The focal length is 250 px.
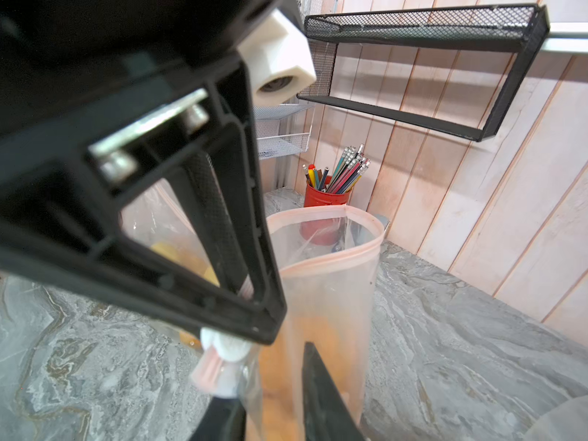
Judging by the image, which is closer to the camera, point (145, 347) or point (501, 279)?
point (145, 347)

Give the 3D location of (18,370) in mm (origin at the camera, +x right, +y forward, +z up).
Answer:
(-318, 264, -163)

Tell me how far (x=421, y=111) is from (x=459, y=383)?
435mm

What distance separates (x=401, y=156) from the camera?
557 mm

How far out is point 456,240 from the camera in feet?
1.714

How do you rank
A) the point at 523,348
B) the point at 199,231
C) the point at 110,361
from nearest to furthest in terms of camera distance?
the point at 199,231 < the point at 110,361 < the point at 523,348

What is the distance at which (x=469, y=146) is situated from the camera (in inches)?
18.63

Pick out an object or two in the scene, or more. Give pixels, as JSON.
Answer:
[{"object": "bag", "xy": [324, 289]}, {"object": "black mesh shelf", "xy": [416, 27]}, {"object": "red pencil cup", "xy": [324, 203]}]

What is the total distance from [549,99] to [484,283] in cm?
30.3

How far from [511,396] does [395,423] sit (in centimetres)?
16.7

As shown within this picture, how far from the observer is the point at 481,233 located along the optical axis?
19.39 inches

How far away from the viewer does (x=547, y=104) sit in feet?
1.299

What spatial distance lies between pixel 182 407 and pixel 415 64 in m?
0.635

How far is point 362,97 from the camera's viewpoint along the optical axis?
1.889ft

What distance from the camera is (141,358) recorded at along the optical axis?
0.298 meters

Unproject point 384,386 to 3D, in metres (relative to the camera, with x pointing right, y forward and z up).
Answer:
(0.111, 0.319, -0.194)

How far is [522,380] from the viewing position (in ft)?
1.171

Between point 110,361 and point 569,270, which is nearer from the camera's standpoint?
point 110,361
